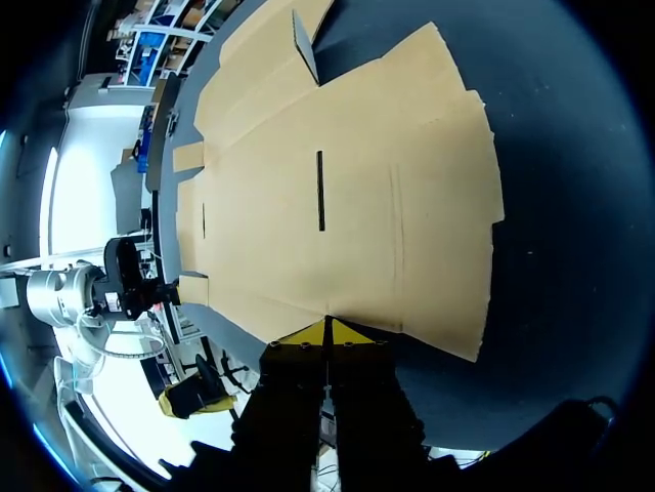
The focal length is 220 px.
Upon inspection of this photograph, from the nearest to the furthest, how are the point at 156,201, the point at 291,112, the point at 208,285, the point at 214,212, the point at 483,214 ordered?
the point at 483,214 → the point at 291,112 → the point at 214,212 → the point at 208,285 → the point at 156,201

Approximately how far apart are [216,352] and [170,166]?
318.1 centimetres

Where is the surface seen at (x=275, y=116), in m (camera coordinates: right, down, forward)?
(-0.040, -0.096, 0.135)

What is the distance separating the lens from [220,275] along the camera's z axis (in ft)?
0.695

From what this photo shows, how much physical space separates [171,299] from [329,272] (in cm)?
24.9

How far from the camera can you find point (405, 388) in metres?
0.092

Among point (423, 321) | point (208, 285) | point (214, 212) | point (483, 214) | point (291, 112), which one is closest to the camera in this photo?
point (483, 214)

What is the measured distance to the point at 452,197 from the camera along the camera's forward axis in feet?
0.236

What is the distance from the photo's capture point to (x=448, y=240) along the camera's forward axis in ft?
0.243

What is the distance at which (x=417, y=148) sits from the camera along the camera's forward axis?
0.079 m

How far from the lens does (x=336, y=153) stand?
0.346ft

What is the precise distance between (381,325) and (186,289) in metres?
0.248

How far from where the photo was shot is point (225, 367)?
209.7cm

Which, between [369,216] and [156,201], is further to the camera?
[156,201]

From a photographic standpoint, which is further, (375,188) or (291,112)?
(291,112)

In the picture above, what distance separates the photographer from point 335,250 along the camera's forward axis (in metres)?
0.111

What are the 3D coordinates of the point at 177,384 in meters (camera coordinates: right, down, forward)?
(-1.713, 1.550, 1.586)

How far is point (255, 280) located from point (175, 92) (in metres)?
2.404

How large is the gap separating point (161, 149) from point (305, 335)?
1984mm

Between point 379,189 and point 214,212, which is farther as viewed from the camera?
point 214,212

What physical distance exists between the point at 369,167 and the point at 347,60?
0.076 meters

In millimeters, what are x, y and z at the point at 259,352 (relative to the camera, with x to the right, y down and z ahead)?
(-67, 100, 180)

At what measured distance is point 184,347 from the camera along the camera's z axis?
7.289ft
